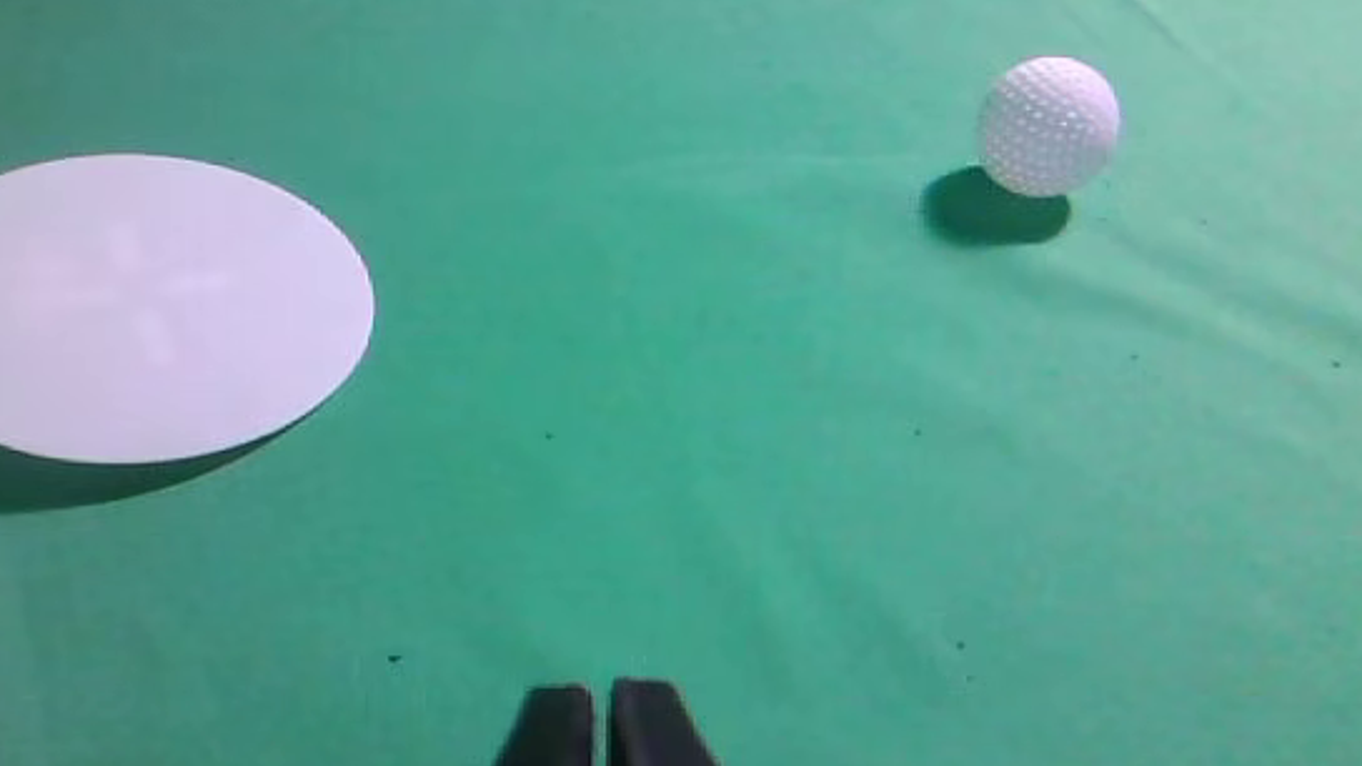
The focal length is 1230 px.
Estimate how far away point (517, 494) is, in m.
0.285
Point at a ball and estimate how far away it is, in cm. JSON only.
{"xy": [1050, 118], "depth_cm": 35.0}
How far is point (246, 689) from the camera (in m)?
0.245
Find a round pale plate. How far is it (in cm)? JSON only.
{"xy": [121, 306], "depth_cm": 31.5}
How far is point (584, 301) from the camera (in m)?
0.336
